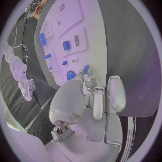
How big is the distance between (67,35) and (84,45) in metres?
0.071

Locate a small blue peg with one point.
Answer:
(86, 70)

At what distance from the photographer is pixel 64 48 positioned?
0.126 meters

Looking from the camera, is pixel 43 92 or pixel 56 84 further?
pixel 43 92

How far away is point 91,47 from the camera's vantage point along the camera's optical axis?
0.361ft

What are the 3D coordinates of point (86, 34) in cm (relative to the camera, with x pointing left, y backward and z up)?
(-1.3, -9.8, 9.9)

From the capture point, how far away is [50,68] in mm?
259

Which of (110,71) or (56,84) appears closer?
(110,71)

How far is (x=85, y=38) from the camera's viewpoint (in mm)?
103

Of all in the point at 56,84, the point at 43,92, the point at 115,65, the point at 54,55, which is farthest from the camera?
the point at 43,92

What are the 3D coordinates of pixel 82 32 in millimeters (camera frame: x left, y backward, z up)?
(-2, -93, 102)

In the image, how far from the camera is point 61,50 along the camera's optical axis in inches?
6.42

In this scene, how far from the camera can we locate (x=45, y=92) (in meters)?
1.016

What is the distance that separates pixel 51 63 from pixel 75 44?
0.214m

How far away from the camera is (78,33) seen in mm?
99

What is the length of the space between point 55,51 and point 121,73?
279 millimetres

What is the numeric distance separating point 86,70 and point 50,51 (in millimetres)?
219

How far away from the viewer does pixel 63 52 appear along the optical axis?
163 mm
